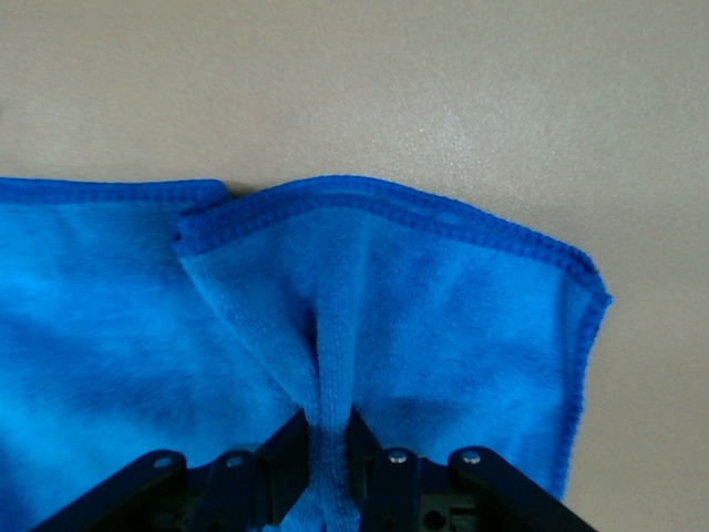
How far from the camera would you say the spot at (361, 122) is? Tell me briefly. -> Roughly 5.7 in.
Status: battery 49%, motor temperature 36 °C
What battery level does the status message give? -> The battery level is given as 49%.
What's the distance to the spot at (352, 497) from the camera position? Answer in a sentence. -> It's 3.7 in away.
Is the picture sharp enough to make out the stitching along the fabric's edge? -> Yes, the stitched edge can be made out, though the image is a little soft.
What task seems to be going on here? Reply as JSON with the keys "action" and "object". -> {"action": "gripping, perhaps to fold or move it", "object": "blue cloth"}
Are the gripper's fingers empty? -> No, they're pinching fabric.
